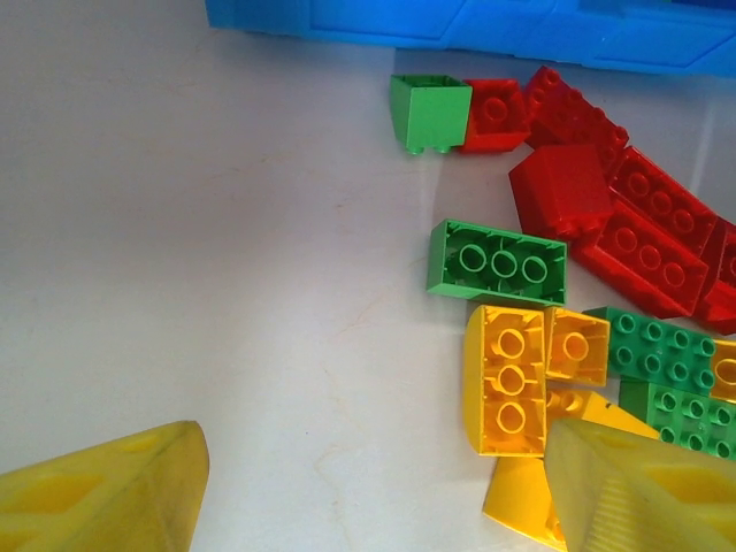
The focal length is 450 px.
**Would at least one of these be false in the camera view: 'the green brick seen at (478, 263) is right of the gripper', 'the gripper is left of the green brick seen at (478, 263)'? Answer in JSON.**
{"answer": "no"}

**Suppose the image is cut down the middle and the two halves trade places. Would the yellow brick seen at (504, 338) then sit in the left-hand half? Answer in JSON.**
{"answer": "yes"}

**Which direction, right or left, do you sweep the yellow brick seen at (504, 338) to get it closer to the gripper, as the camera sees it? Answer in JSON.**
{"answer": "left"}

